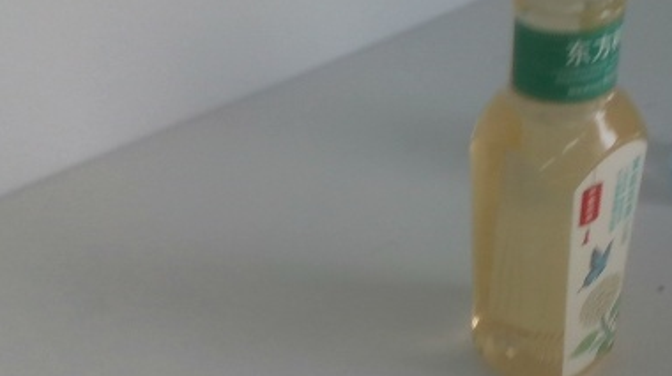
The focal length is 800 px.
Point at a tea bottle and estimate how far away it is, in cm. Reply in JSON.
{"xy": [552, 228], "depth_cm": 31.9}
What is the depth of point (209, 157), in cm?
55.3
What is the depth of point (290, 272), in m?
0.46
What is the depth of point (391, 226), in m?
0.49
